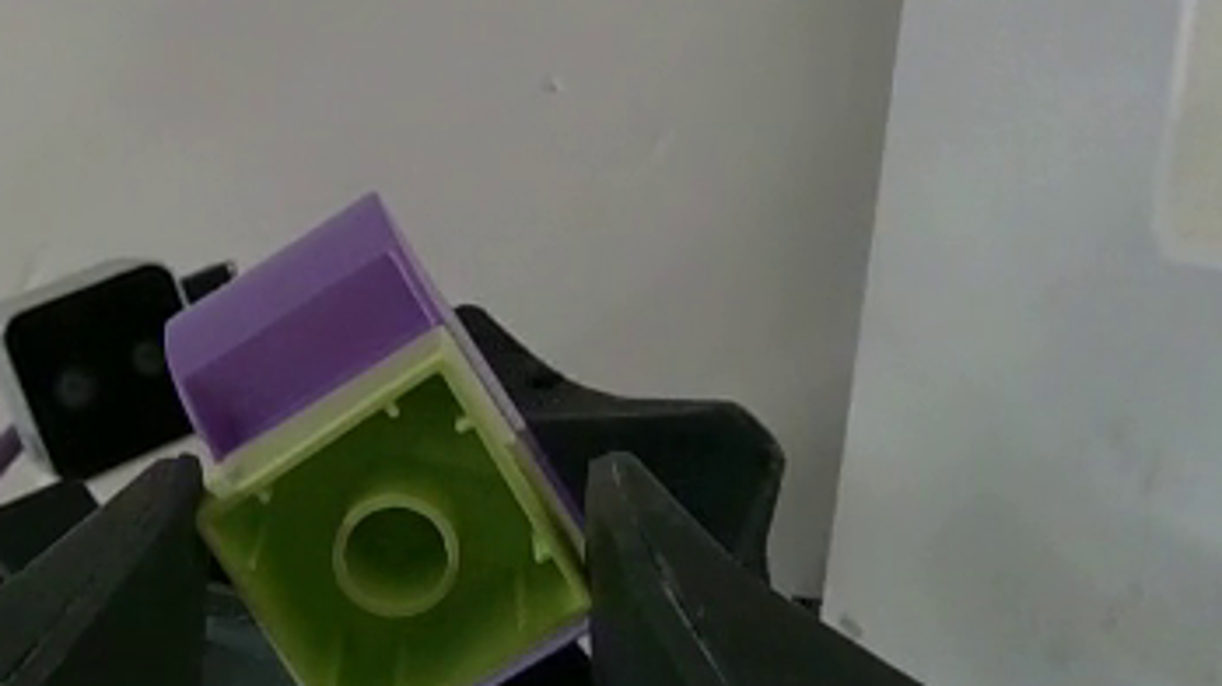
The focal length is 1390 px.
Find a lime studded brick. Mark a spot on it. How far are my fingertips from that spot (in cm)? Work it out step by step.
Where the fingertips would meet: at (402, 479), depth ≈ 14.9 cm
Lime studded brick: at (393, 544), depth ≈ 15.0 cm
Forward = object depth - fingertip depth = 15.0 - 14.9 = 0.1 cm
Right of the fingertips ≈ -0.1 cm
Down from the fingertips ≈ 0.7 cm
Distance = √(forward² + right² + down²) = √(0.1² + (-0.1)² + 0.7²) = 0.7 cm
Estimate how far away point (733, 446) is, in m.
0.207
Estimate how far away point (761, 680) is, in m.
0.084
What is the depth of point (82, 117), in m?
0.744
